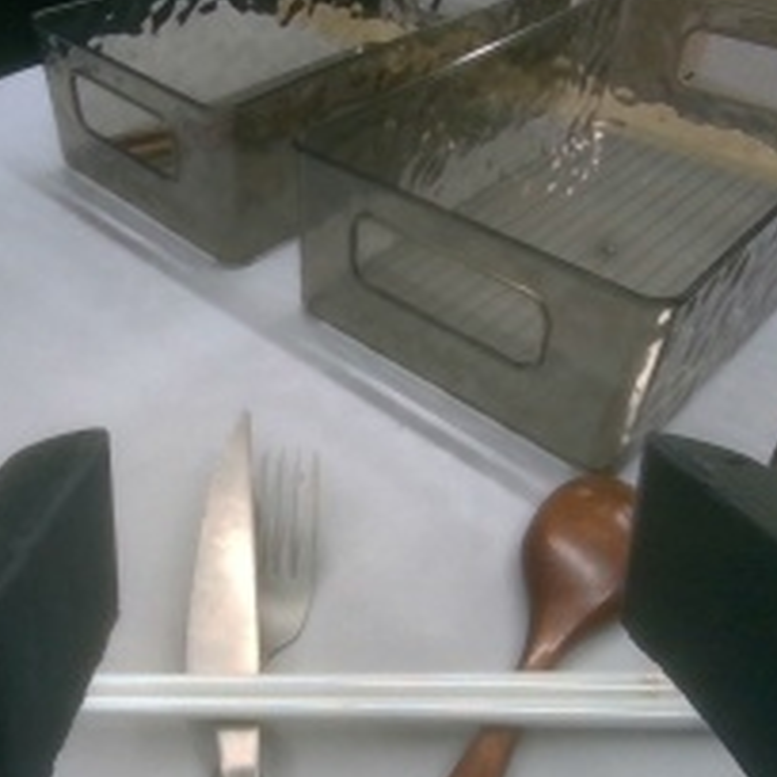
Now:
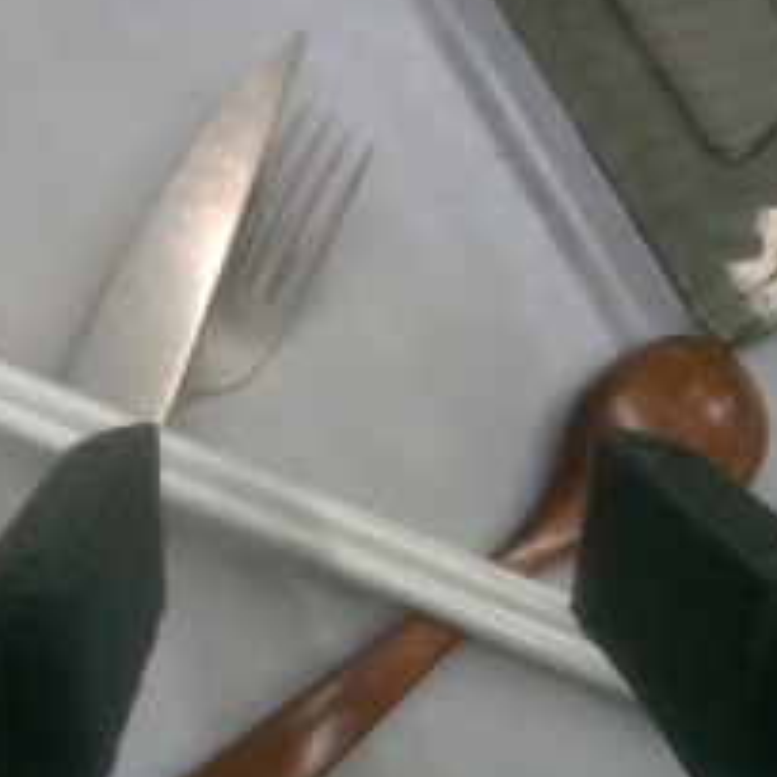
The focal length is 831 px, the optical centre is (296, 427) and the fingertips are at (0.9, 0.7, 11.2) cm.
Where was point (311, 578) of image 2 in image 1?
[402, 735]
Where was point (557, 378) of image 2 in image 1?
[504, 543]
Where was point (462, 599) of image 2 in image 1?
[511, 703]
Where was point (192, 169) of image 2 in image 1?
[212, 514]
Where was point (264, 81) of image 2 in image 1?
[234, 446]
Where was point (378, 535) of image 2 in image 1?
[434, 684]
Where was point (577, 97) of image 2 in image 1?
[433, 370]
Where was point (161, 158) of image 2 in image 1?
[187, 520]
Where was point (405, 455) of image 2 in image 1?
[428, 632]
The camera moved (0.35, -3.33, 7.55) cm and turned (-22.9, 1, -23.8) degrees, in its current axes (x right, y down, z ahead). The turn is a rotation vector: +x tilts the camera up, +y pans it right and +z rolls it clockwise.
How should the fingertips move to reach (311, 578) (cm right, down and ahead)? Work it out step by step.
In image 1: (402, 735)
Lens distortion: small
Without the rotation = (402, 735) rotated by (22.9, -1, 23.8) degrees = (323, 411)
Disparity in y = 411 - 578 = -167 px
Pixels from centre = 411 - 427 = -16 px
Depth = (focal length * move down - pixels from centre * move ahead) / disparity = (831 * (-3.33) - (-16) * 7.55) / (-167) = (-2767.23 - (-120.8)) / (-167) = -2646.43 / (-167) = 15.8 cm
Right of the camera = (x - centre x) * depth / focal length = (311 - 296) * 15.8 / 831 = 0.3 cm
Down from the camera = (y - centre y) * depth / focal length = (578 - 427) * 15.8 / 831 = 2.9 cm
Offset = (right, down, depth) - fingertips = (0.3, 2.9, 15.8) - (0.9, 0.7, 11.2) = (-0.6, 2.2, 4.6) cm
Between the fingers? no
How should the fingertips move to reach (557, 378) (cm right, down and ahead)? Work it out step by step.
In image 1: (504, 543)
Lens distortion: small
Without the rotation = (504, 543) rotated by (22.9, -1, 23.8) degrees = (494, 288)
Disparity in y = 288 - 378 = -90 px
Pixels from centre = 288 - 427 = -139 px
Depth = (focal length * move down - pixels from centre * move ahead) / disparity = (831 * (-3.33) - (-139) * 7.55) / (-90) = (-2767.23 - (-1049.45)) / (-90) = -1717.78 / (-90) = 19.1 cm
Right of the camera = (x - centre x) * depth / focal length = (557 - 296) * 19.1 / 831 = 6.0 cm
Down from the camera = (y - centre y) * depth / focal length = (378 - 427) * 19.1 / 831 = -1.1 cm
Offset = (right, down, depth) - fingertips = (6.0, -1.1, 19.1) - (0.9, 0.7, 11.2) = (5.1, -1.8, 7.9) cm
Between the fingers? no
